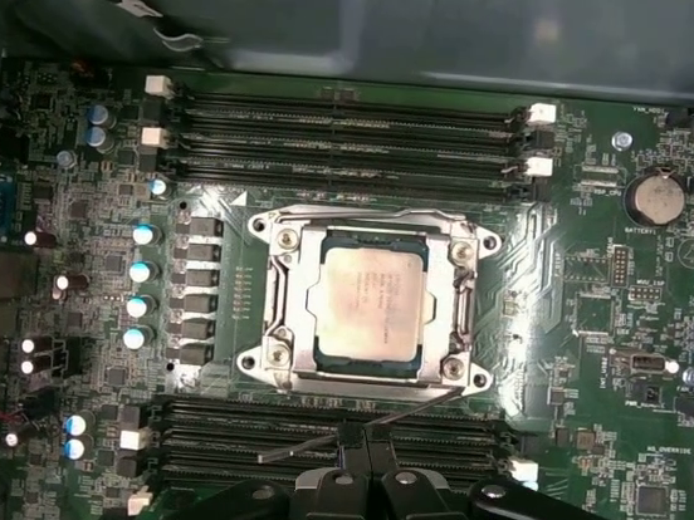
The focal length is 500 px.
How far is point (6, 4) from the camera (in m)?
0.150
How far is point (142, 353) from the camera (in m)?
0.203
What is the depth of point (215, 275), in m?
0.202
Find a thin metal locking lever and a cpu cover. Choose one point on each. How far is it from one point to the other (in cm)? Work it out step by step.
Thin metal locking lever: at (301, 447), depth ≈ 19.7 cm
Cpu cover: at (288, 312), depth ≈ 19.8 cm
Offset in the image plane ≈ 5.4 cm
Depth offset = 19.8 − 19.7 = 0.1 cm
Distance = √(offset in the image plane² + depth offset²) = √(5.4² + 0.1²) = 5.4 cm
